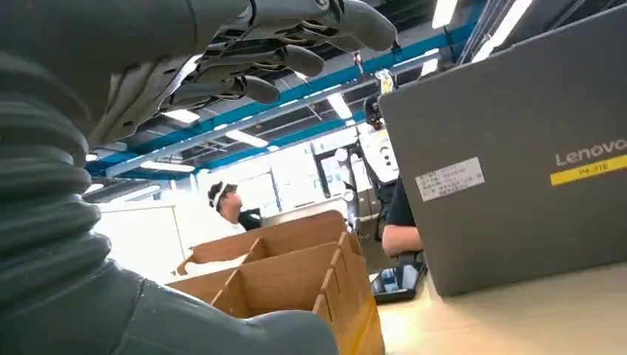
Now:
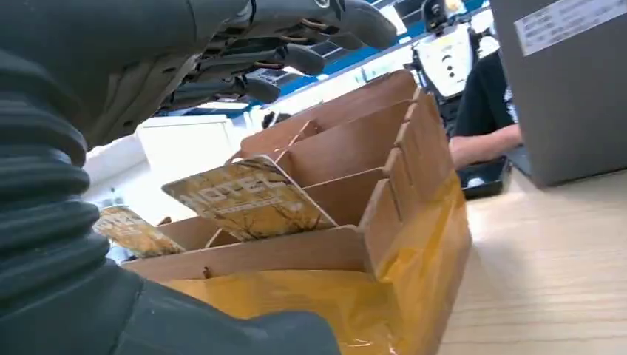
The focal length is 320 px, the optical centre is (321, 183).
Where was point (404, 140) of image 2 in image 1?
[327, 288]
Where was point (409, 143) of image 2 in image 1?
[332, 288]
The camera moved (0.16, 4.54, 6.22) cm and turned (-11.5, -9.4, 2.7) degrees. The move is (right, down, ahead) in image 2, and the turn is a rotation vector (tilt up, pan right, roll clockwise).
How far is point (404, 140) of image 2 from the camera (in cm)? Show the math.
Same point in image 1: (327, 288)
Lens distortion: small
Without the rotation = (327, 288) rotated by (11.5, 9.4, -2.7) degrees = (382, 220)
Disparity in y = 220 − 140 = 80 px
Pixels from centre = 220 − 183 = 37 px
Depth = (focal length × move down − pixels from centre × move ahead) ÷ disparity = (320 × 4.54 − 37 × 6.22) ÷ 80 = (1452.8 − 230.14) ÷ 80 = 1222.66 ÷ 80 = 15.3 cm
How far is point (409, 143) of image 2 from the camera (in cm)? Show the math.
Same point in image 1: (332, 288)
Lens distortion: small
Without the rotation = (332, 288) rotated by (11.5, 9.4, -2.7) degrees = (387, 220)
Disparity in y = 220 − 143 = 77 px
Pixels from centre = 220 − 183 = 37 px
Depth = (focal length × move down − pixels from centre × move ahead) ÷ disparity = (320 × 4.54 − 37 × 6.22) ÷ 77 = (1452.8 − 230.14) ÷ 77 = 1222.66 ÷ 77 = 15.9 cm
